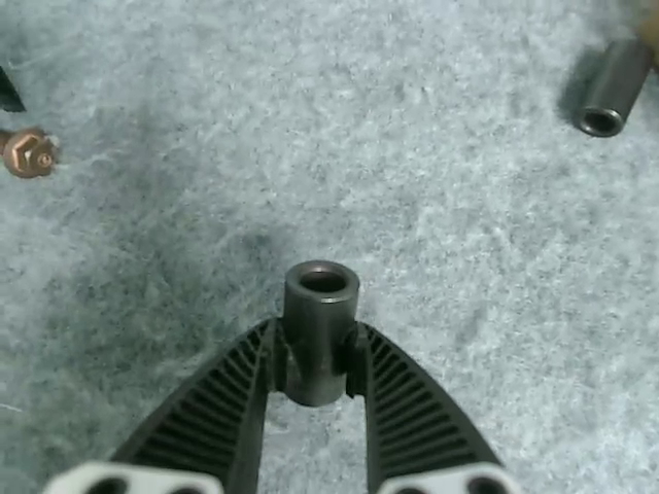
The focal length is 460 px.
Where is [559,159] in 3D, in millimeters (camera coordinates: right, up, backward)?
(83, 34, -178)

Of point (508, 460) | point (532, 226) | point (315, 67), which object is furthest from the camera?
point (315, 67)

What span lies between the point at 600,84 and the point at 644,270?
7.0cm

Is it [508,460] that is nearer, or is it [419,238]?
[508,460]

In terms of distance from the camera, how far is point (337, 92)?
19.2 cm

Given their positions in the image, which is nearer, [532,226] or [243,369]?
[243,369]

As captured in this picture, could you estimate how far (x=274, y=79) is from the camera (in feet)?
0.64

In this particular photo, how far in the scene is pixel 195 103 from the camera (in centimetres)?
19.5

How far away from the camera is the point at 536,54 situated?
0.19 metres

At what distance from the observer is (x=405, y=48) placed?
196 mm

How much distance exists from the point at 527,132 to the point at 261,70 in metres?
0.11

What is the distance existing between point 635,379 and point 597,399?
15 mm

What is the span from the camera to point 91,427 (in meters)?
0.16

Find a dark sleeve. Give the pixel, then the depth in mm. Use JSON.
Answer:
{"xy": [321, 329], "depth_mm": 120}

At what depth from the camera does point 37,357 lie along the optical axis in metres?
0.17

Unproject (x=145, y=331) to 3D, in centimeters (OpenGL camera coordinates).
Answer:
(-7.2, -3.1, -17.1)

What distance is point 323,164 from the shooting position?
0.18 metres

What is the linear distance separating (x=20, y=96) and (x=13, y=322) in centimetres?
9.9
